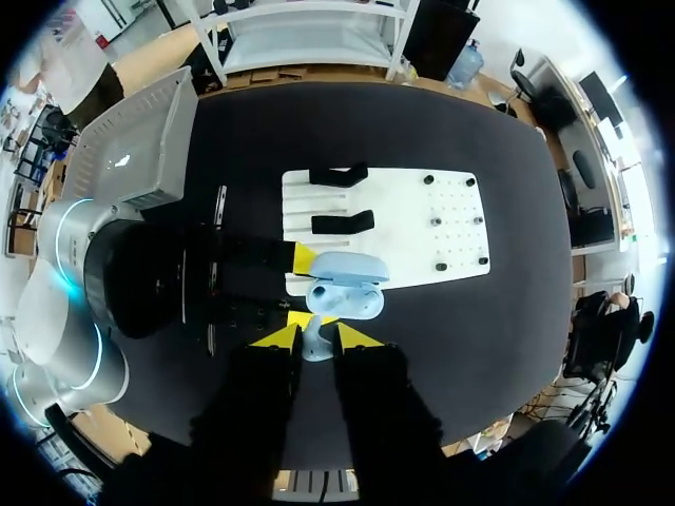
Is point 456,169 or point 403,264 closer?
point 403,264

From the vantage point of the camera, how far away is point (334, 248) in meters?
0.268

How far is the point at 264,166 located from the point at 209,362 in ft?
0.929

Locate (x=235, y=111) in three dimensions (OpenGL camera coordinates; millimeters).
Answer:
(-146, 222, -297)

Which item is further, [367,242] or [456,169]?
[456,169]

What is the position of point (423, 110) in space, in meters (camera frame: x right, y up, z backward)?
(0.171, 0.236, -0.307)

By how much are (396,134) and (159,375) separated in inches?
21.06

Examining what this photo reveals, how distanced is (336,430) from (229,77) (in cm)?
179.4

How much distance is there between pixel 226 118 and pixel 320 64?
134.6cm

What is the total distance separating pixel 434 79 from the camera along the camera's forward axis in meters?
1.165

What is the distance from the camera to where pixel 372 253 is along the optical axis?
269 mm

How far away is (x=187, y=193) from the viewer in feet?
0.910

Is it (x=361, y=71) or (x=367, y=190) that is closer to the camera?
(x=367, y=190)

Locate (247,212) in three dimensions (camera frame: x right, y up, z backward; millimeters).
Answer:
(-100, 44, -275)

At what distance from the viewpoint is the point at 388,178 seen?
0.923 ft

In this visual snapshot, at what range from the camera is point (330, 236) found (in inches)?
10.60

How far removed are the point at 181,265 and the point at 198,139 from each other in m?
0.263

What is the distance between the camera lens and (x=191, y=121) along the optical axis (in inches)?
11.23

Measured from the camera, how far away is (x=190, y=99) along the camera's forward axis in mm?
265

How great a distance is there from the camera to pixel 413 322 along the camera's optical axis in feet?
0.867

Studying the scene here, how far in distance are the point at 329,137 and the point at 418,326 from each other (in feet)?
0.943
